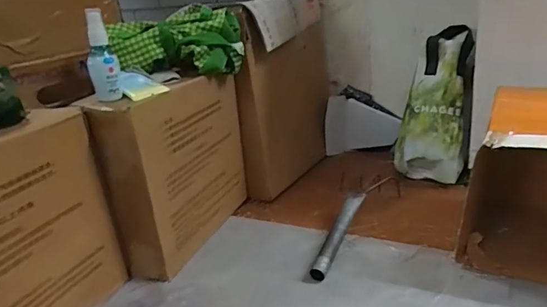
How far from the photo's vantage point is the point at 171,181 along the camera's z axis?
0.658 m

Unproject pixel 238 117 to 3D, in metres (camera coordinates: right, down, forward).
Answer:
(-0.066, -0.069, 0.834)

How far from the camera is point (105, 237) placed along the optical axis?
2.087 ft

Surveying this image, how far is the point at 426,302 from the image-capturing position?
1.861 ft

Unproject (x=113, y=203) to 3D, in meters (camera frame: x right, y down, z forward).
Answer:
(-0.226, 0.071, 0.631)

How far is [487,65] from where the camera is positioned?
0.794 metres

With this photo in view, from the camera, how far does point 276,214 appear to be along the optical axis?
2.793ft

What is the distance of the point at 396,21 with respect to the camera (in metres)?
0.980

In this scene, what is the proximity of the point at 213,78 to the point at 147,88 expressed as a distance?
5.29 inches

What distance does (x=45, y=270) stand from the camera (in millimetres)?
554

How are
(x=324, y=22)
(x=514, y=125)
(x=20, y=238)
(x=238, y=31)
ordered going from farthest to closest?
1. (x=324, y=22)
2. (x=238, y=31)
3. (x=514, y=125)
4. (x=20, y=238)

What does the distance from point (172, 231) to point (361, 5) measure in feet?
2.196

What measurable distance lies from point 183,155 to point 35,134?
0.209 m

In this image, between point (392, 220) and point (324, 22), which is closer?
point (392, 220)

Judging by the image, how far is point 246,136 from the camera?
0.846m

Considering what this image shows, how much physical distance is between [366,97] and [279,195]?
349 mm

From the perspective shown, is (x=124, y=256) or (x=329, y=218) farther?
(x=329, y=218)

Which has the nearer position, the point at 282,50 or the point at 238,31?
the point at 238,31

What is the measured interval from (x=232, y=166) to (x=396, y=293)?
38.1 cm

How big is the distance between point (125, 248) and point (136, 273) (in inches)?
1.93

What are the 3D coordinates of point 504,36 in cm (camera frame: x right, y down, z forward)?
(41.1, -20.9, 75.8)

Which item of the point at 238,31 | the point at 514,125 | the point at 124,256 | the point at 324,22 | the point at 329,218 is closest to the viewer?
the point at 514,125

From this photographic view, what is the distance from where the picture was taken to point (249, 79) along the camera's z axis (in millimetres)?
807
